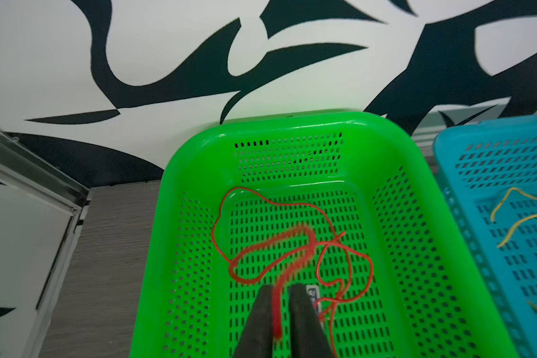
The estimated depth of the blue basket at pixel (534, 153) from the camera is 26 cm.
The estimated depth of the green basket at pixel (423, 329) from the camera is 21 cm.
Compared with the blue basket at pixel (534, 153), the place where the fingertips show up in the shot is lower.
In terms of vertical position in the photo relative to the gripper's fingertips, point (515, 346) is further down.
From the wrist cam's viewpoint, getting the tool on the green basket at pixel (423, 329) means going down.
